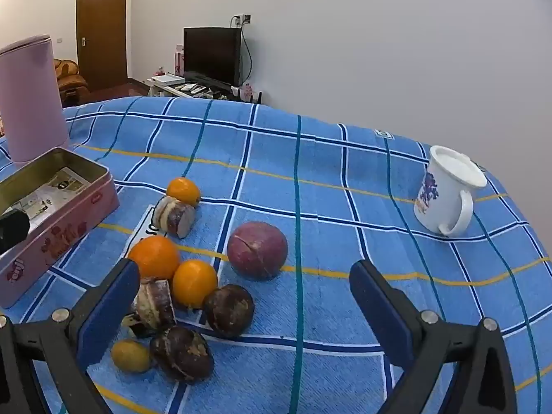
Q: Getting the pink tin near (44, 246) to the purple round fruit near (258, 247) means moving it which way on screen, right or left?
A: Right
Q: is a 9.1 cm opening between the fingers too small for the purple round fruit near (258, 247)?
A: No
